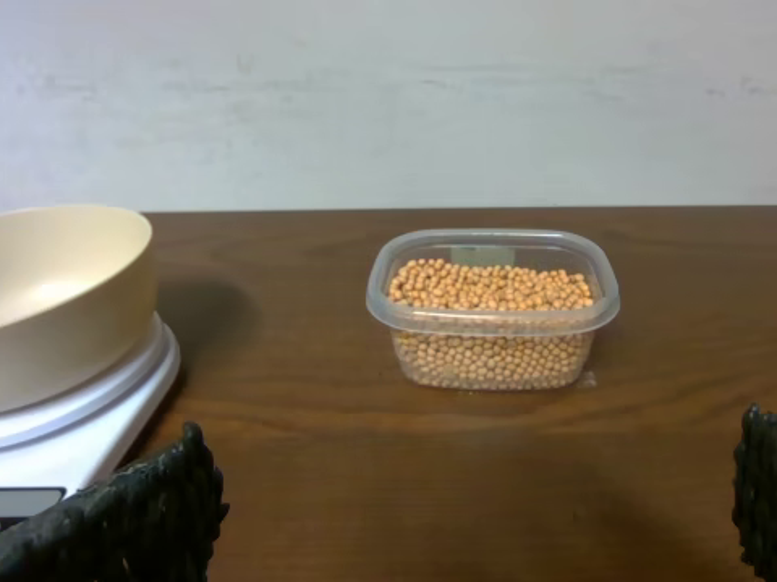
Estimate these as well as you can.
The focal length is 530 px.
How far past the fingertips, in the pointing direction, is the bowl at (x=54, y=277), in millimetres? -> 263
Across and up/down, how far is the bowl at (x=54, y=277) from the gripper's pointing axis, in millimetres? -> left by 291, then down by 74
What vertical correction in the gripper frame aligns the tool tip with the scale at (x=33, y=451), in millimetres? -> down by 125
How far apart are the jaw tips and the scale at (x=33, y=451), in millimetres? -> 302
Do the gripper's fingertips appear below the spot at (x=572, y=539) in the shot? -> no
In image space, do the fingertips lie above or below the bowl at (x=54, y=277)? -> below
